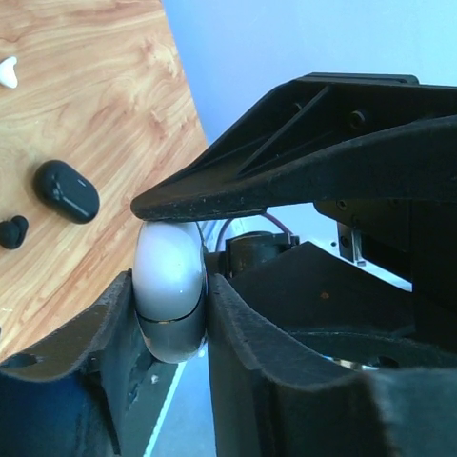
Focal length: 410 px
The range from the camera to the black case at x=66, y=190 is 32.1cm.
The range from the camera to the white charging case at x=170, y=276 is 12.3cm.
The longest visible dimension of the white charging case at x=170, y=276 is 4.5cm.
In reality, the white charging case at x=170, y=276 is 2.2cm wide.
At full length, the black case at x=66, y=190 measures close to 6.1cm.
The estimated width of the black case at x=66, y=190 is 3.5cm.
